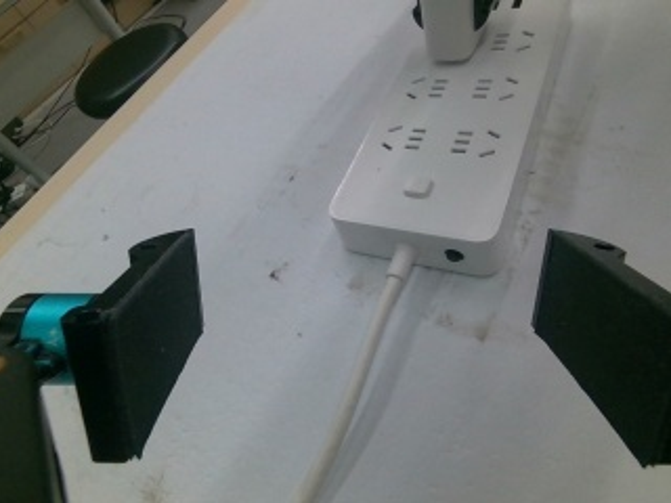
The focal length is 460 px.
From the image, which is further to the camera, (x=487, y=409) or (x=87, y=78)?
(x=87, y=78)

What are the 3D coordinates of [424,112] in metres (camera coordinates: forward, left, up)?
(0.259, -0.050, 0.079)

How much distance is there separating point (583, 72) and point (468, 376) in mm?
205

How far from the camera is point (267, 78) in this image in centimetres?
38.8

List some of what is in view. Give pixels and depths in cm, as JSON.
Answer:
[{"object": "charger", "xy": [449, 26], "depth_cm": 25.7}, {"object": "strip", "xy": [453, 158], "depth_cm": 23.3}]

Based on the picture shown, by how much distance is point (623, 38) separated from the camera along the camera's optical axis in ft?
0.933

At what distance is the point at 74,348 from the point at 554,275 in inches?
3.73

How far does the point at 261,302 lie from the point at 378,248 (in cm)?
7.3

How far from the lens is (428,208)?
0.220 metres

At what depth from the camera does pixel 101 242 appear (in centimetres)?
33.5

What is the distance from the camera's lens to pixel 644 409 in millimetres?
74

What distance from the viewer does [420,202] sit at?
22.3 centimetres

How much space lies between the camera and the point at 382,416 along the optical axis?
0.201 metres

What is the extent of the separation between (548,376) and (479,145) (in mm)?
115

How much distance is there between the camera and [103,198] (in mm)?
366

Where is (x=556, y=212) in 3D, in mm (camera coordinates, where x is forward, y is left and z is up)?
(231, -111, 20)

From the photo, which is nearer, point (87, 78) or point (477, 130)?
point (477, 130)

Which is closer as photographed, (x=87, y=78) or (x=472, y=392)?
(x=472, y=392)
